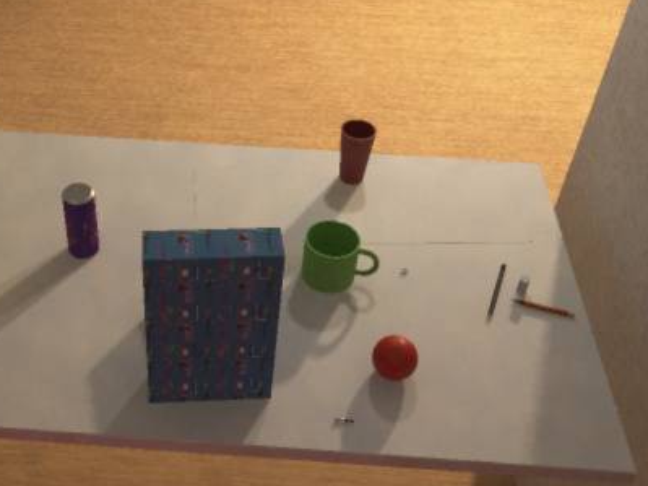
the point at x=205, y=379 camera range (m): 1.28
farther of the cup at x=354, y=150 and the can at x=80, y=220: cup
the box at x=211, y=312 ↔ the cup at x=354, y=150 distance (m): 0.57
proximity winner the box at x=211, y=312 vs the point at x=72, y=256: box at x=211, y=312
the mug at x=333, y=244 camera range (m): 1.54
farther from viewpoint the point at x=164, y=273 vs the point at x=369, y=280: point at x=369, y=280
